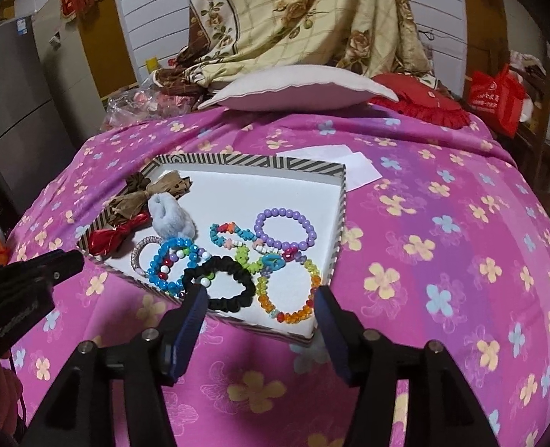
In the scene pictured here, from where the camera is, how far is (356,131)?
1.429 feet

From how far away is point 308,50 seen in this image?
0.62m

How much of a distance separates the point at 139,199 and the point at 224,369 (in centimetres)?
25.5

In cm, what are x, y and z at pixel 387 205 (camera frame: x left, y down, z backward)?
(-15.3, -2.5, -28.8)

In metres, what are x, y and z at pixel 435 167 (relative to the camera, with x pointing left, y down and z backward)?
(-0.300, -0.105, -0.346)

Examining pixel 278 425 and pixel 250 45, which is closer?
pixel 278 425

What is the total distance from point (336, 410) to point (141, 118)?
1.02m

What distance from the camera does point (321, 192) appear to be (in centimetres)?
31.0

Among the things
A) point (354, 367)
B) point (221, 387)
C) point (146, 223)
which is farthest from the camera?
point (146, 223)

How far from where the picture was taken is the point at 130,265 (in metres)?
0.25

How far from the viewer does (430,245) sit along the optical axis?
0.770 feet

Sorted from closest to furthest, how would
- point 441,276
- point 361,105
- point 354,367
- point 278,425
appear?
point 354,367
point 278,425
point 441,276
point 361,105

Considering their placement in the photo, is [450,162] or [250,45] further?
[250,45]

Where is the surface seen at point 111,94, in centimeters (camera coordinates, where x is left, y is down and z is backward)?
(97.5, -80.9, -98.4)

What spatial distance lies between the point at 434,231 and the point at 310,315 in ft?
0.64

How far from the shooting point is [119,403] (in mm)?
133

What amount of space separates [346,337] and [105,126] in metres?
1.19

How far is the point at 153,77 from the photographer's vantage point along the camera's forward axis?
735mm

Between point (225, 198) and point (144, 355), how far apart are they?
27.5cm

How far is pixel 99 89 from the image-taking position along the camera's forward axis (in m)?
0.95

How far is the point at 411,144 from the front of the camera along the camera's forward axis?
15.95 inches

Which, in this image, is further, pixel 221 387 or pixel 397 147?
pixel 397 147

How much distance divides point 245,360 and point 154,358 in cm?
13.1
